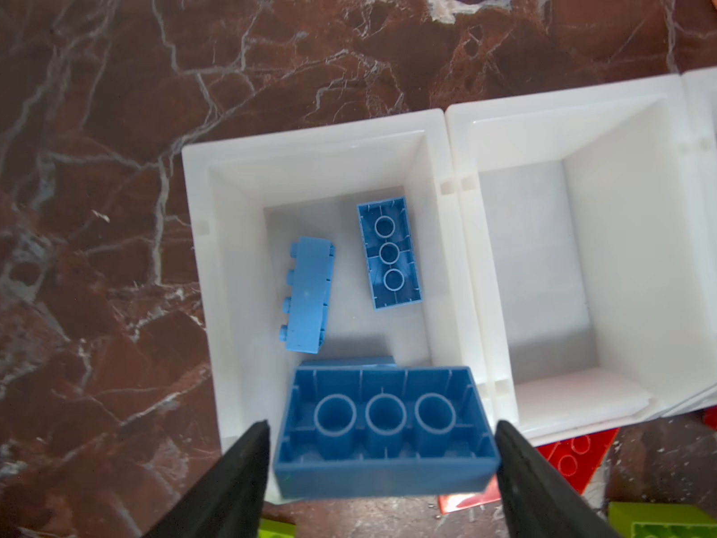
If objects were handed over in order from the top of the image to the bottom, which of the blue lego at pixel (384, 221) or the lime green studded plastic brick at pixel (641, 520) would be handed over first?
The blue lego
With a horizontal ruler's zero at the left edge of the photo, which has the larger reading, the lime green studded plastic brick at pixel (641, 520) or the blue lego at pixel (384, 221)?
The lime green studded plastic brick
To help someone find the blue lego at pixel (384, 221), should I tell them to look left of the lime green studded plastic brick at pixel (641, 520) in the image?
Yes
